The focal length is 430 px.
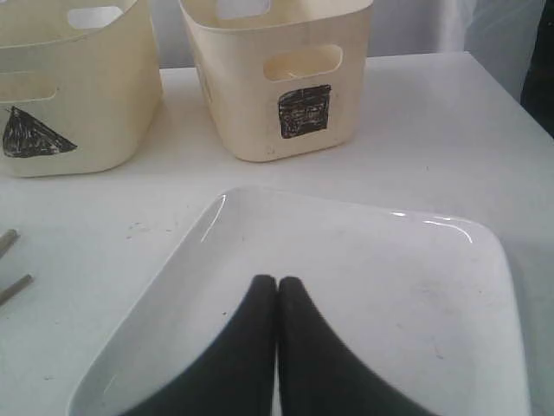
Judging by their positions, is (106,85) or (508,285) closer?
(508,285)

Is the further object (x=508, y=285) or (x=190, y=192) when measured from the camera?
(x=190, y=192)

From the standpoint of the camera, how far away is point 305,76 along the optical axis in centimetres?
42.5

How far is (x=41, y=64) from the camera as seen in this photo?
1.287ft

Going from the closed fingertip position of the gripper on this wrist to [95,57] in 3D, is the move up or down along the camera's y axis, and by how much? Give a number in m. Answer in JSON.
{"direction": "up", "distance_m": 0.158}

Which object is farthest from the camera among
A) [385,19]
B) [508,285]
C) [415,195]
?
[385,19]

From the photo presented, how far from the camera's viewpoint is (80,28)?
0.606m

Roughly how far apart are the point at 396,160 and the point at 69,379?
368 millimetres

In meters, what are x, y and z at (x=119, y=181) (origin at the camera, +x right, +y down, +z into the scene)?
(-0.178, -0.008, 0.489)

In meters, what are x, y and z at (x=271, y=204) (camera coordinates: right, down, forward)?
(-0.005, 0.017, 0.431)

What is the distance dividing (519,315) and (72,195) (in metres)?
0.440

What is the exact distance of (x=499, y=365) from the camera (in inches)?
11.04

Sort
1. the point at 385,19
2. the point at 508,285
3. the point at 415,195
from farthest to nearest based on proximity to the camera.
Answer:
1. the point at 385,19
2. the point at 415,195
3. the point at 508,285

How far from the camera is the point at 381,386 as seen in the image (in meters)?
0.068

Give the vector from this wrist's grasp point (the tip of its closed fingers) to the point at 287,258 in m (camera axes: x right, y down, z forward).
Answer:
(0.011, 0.029, 0.250)

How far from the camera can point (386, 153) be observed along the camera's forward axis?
490 mm

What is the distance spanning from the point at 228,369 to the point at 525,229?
379 millimetres

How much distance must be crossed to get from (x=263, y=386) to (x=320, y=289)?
0.280 meters

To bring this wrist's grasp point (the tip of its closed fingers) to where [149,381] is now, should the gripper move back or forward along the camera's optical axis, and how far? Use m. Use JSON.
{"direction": "forward", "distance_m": 0.172}

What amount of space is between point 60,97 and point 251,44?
0.201 metres

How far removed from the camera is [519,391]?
265 millimetres

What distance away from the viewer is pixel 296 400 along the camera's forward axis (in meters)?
0.063

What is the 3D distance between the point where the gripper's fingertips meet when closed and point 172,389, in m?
0.057

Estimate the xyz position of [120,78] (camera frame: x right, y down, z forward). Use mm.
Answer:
(-167, -118, 463)

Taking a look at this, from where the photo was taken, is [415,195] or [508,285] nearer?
[508,285]

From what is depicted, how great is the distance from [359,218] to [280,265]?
0.092m

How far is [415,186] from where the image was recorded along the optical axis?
1.431ft
